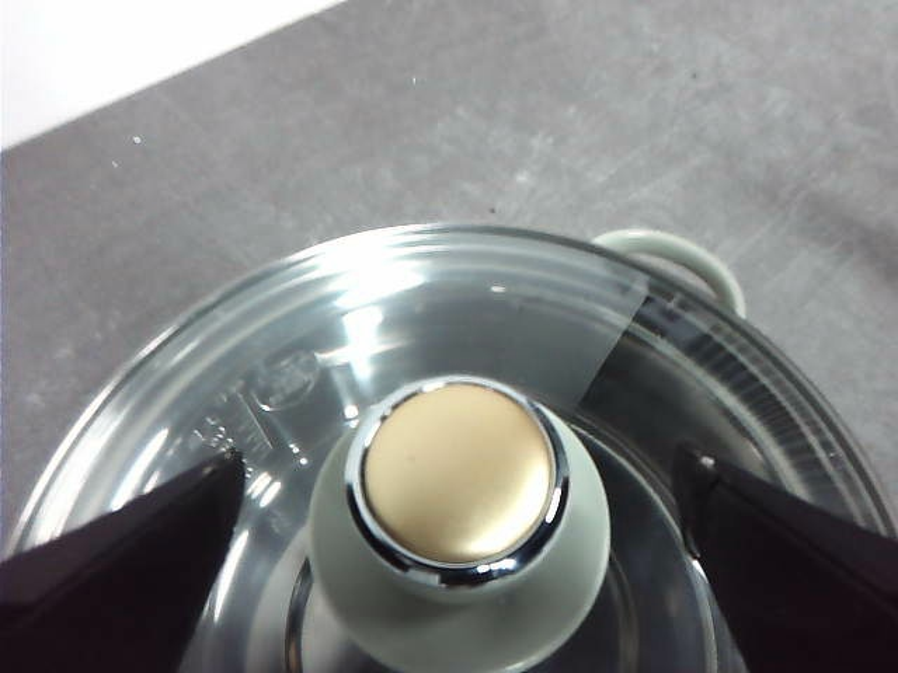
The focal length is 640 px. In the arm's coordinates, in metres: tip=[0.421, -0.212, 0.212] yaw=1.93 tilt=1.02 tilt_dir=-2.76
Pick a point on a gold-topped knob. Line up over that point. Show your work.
Gold-topped knob: pixel (456, 484)
Going straight down, the gripper lands at: (458, 466)
Offset right in the picture: about 0.000 m
Offset up in the picture: about -0.004 m
Picture right, in the arm's axes = (cos(yaw), sin(yaw)) = (cos(1.93), sin(1.93)) = (-0.352, 0.936)
Picture up, in the arm's axes = (-sin(yaw), cos(yaw)) = (-0.936, -0.352)
Move = offset right * picture right + offset up * picture up = 0.000 * (-0.352, 0.936) + (-0.004) * (-0.936, -0.352) = (0.004, 0.001) m
Target = tip + move = (0.421, -0.212) + (0.004, 0.001) = (0.425, -0.211) m
Length of the move = sqrt(0.004^2 + 0.001^2) = 0.004 m
Lined up before moving (within 0.02 m)? 0.004 < 0.02, so yes
